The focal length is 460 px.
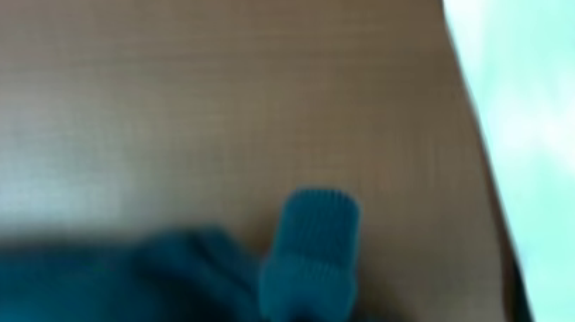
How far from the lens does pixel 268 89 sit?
0.26 meters

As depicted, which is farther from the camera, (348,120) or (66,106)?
(66,106)

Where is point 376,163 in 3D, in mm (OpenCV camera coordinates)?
(49, 2, 250)

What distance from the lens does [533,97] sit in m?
0.23

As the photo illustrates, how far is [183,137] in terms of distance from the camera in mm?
267

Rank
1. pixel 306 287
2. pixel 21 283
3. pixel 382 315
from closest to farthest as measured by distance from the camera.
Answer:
pixel 306 287
pixel 382 315
pixel 21 283

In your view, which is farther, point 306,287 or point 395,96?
point 395,96

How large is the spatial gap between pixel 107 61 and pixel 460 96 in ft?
0.68

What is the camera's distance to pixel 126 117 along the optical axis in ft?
0.90

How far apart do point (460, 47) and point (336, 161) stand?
0.297 feet

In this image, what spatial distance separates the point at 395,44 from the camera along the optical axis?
25.4cm

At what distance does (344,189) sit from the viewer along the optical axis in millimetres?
251

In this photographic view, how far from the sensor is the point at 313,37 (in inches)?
10.27

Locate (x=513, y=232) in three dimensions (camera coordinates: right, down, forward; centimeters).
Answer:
(11.5, 3.7, 23.0)

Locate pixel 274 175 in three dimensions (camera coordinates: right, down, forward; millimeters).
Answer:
(-7, 8, 257)

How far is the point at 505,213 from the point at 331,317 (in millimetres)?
171

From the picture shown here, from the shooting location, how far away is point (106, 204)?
0.889 feet

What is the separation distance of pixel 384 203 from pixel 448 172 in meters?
0.04

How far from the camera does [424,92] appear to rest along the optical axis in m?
0.25

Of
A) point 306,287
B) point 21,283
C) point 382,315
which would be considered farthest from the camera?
point 21,283

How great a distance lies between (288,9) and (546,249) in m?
0.19

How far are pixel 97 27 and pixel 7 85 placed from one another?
0.226ft

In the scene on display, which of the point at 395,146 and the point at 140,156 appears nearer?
the point at 395,146
